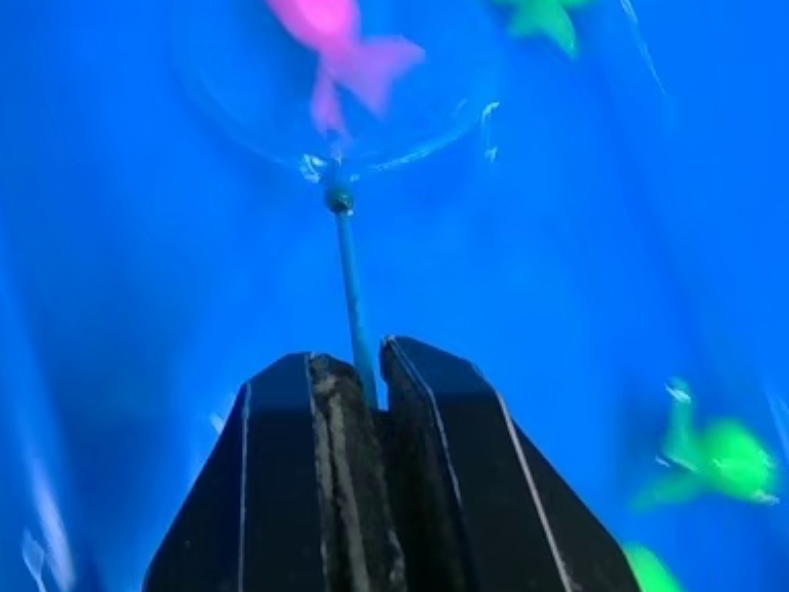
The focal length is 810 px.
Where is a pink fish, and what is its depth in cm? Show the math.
Position in the image: (309, 1)
Edge pixels: (265, 1), (388, 105)
Apparent span = sqrt((388 - 265)^2 + (105 - 1)^2) = 161 px
Physical span ≈ 3.1 cm
Depth = focal length * physical span / apparent span = 810 * 3.1 / 161 = 15.6 cm
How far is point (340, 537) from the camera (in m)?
0.064
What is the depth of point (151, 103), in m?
0.148
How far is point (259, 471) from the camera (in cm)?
6.6
